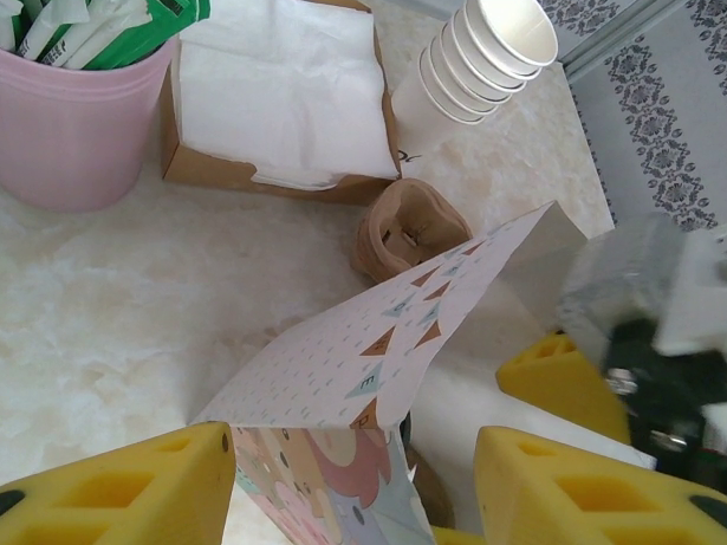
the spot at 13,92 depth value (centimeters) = 21.6
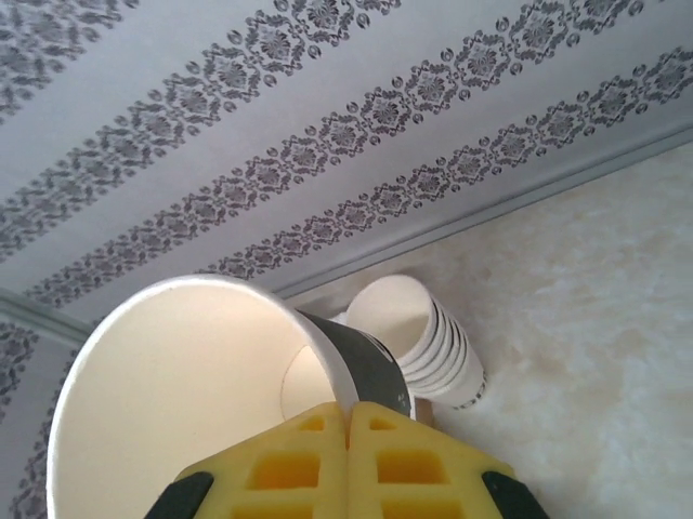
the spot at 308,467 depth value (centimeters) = 7.1
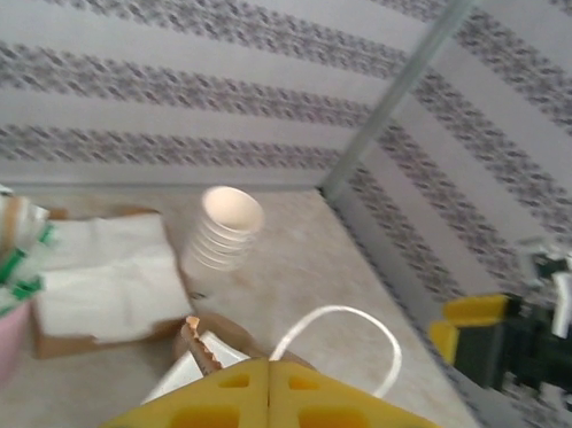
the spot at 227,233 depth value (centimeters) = 60.0
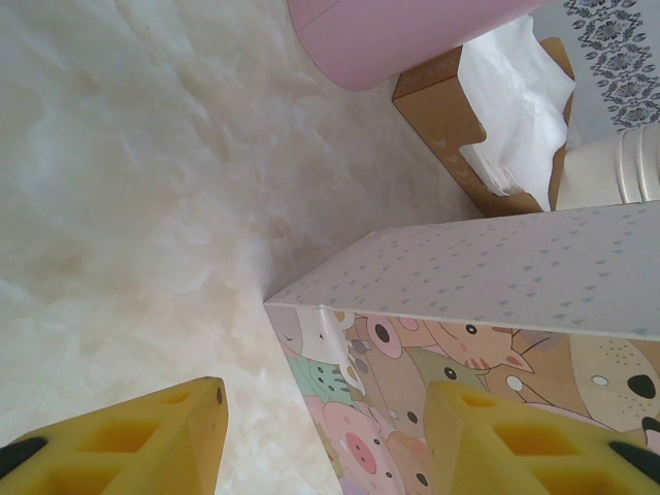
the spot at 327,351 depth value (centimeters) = 21.2
